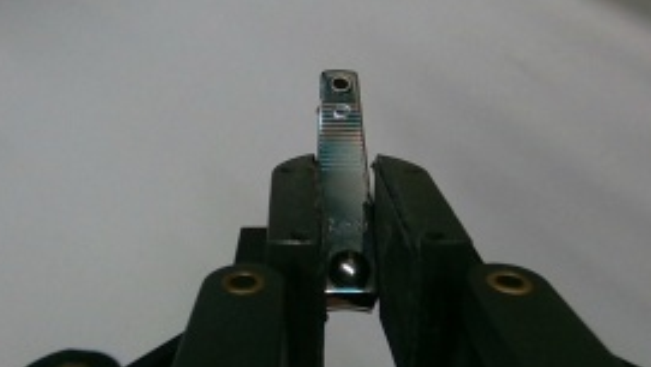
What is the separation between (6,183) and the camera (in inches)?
8.03

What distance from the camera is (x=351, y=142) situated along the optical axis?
0.10 m

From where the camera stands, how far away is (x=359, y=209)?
0.09 meters

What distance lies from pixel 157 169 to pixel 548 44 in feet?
0.57

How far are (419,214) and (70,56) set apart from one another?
216 millimetres

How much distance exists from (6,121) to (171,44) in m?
0.08

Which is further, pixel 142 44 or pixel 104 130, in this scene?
pixel 142 44

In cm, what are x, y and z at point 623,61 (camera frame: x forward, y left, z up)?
(22.2, -12.5, 5.2)

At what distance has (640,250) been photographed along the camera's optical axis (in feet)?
0.59

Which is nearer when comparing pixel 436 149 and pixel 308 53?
pixel 436 149

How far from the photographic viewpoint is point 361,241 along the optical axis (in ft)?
0.29

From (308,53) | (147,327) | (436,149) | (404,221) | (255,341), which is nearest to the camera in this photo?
(255,341)

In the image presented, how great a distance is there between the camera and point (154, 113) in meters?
0.22

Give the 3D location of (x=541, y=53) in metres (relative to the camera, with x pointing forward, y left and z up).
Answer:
(0.226, -0.093, 0.056)

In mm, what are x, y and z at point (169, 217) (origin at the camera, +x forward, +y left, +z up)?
(194, 59, -13)

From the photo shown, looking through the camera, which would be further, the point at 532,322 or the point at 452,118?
the point at 452,118

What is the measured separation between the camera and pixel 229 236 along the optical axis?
0.621 feet

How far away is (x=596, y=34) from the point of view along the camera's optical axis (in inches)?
9.07

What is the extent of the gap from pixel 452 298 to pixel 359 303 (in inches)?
0.71

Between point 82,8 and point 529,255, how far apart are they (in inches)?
9.20

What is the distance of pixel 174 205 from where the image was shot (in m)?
0.20

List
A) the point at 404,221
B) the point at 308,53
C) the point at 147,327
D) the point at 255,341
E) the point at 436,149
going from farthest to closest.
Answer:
the point at 308,53 > the point at 436,149 > the point at 147,327 > the point at 404,221 > the point at 255,341

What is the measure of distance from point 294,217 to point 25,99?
19.9cm
